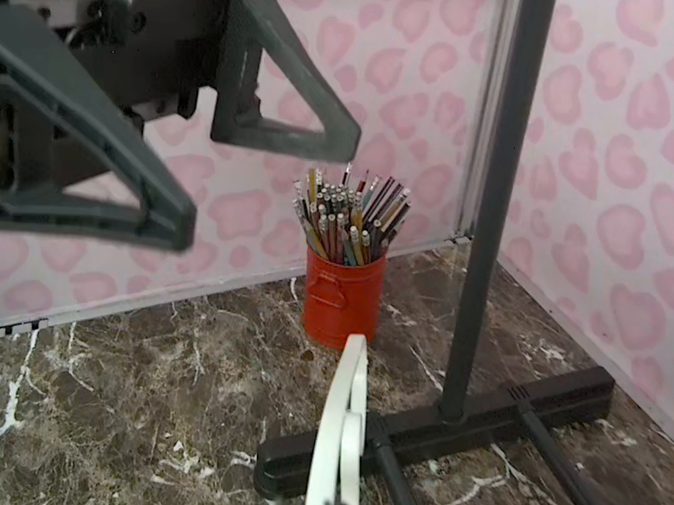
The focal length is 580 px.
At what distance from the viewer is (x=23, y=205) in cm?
16.6

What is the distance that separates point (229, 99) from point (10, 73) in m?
0.10

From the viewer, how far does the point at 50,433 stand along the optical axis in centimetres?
58.8

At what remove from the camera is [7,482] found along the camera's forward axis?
0.55 m

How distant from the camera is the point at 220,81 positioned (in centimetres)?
24.1

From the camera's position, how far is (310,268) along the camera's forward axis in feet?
2.20

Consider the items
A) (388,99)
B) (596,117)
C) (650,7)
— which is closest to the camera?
(650,7)

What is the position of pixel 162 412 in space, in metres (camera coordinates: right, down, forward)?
(-0.183, 0.149, 0.620)

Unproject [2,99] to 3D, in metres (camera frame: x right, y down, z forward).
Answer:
(-0.095, -0.040, 0.153)

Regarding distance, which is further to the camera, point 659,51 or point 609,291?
point 609,291

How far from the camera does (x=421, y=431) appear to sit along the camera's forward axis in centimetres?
59.8

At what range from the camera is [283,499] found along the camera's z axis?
0.09 meters

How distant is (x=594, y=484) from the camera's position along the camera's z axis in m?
0.61

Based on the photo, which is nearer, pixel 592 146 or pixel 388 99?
pixel 592 146

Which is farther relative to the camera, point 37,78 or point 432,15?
point 432,15

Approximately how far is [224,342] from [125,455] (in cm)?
16.4

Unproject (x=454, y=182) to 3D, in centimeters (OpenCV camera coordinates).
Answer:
(18.3, -11.0, 93.0)

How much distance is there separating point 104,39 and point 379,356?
564 millimetres

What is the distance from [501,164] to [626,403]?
375 mm

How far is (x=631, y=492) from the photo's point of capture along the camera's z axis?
24.16 inches

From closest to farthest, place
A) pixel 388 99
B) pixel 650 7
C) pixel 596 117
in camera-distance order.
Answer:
1. pixel 650 7
2. pixel 596 117
3. pixel 388 99

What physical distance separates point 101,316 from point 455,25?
0.61 m

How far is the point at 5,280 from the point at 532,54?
26.28 inches
